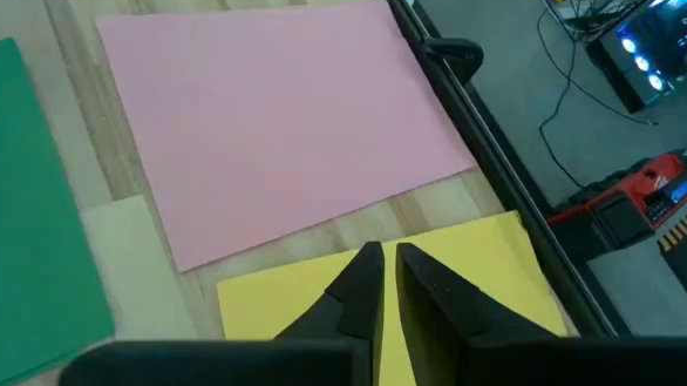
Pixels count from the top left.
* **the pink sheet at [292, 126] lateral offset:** Left 7 centimetres
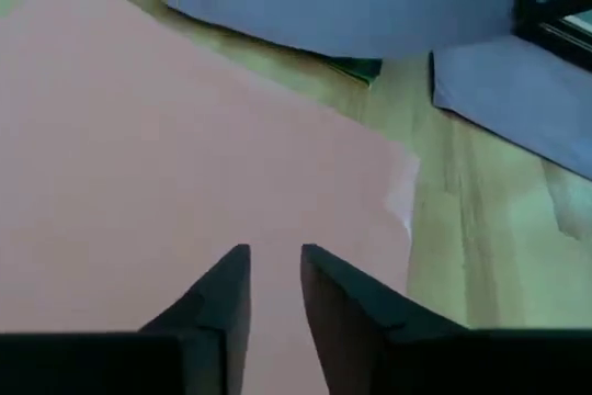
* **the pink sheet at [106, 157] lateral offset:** Left 9 centimetres
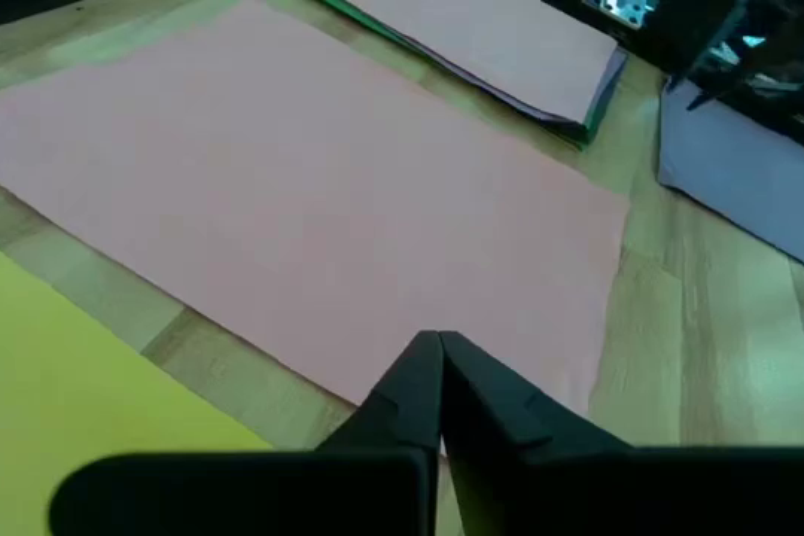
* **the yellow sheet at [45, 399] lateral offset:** Left 13 centimetres
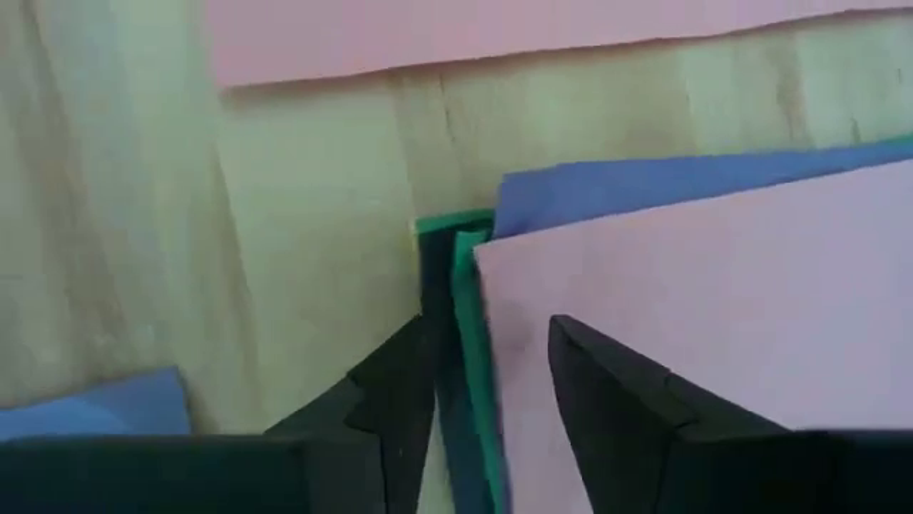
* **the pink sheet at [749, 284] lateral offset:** Right 8 centimetres
